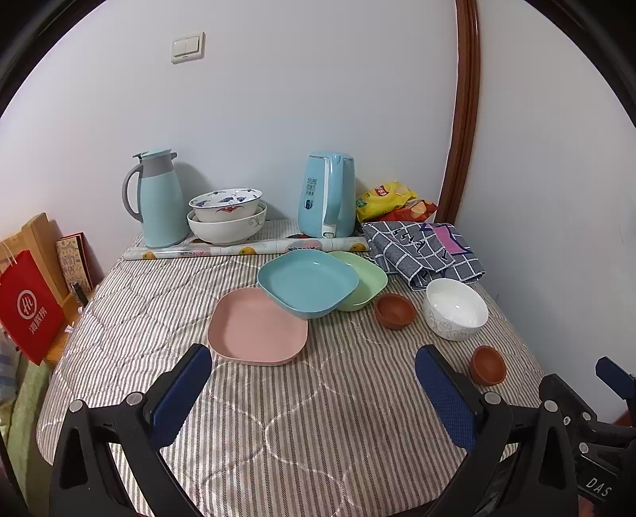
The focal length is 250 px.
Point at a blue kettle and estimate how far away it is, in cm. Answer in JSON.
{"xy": [328, 196], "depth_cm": 48.0}
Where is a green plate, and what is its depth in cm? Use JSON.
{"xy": [374, 278], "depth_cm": 46.7}
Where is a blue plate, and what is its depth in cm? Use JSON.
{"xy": [308, 282], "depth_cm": 41.0}
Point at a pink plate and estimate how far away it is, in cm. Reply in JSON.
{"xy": [248, 331], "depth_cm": 35.9}
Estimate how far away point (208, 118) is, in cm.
50.0
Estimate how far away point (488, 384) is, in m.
0.265
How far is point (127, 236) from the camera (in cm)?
62.6
